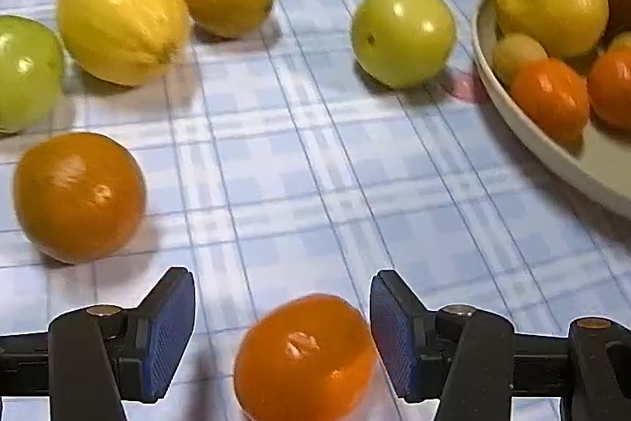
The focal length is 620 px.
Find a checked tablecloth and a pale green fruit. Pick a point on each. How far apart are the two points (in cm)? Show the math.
Checked tablecloth: at (290, 156), depth ≈ 22.9 cm
Pale green fruit: at (402, 34), depth ≈ 23.7 cm
Offset across the image ≈ 6.4 cm
Depth offset = 23.7 − 22.9 = 0.8 cm
Total distance = √(offset across the image² + depth offset²) = √(6.4² + 0.8²) = 6.4 cm
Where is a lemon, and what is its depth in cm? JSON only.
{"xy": [121, 16], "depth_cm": 21.7}
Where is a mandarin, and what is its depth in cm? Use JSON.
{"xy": [302, 363], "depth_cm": 13.9}
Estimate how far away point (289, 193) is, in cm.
21.7
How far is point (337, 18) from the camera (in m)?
0.295
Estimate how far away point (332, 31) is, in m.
0.287
